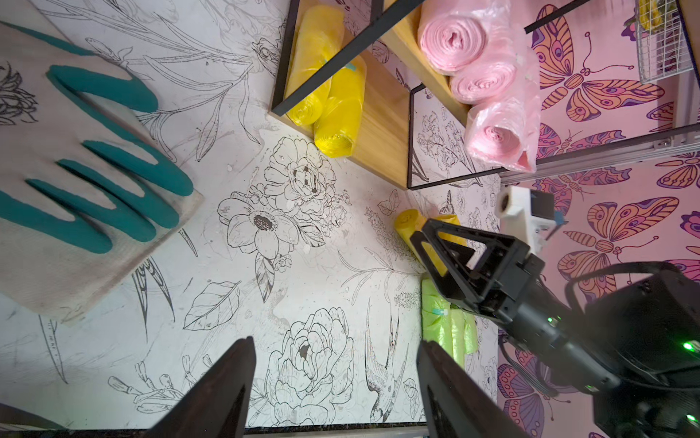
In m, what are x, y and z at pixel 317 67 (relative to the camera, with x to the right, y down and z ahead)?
(-0.025, -0.157, 0.280)

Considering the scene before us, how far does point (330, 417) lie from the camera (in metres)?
0.313

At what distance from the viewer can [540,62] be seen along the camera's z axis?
1.902 feet

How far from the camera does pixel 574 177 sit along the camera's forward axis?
791 mm

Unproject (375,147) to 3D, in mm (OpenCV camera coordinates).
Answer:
(62, -106, 416)

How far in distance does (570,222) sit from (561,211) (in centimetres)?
4.2

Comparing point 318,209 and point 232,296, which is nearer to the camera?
point 232,296

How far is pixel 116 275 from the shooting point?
0.192 m

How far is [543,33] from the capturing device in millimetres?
530

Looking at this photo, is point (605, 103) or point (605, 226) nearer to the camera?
point (605, 103)

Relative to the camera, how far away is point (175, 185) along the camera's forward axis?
0.677 ft

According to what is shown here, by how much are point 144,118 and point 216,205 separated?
0.301 feet

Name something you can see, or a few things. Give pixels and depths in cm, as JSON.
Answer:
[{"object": "work glove", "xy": [94, 171], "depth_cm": 17.1}]

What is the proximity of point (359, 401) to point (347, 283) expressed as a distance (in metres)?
0.155

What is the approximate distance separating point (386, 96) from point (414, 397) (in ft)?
1.664

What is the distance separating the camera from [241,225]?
0.868 ft

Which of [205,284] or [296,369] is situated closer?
[205,284]

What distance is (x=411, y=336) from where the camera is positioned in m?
0.444
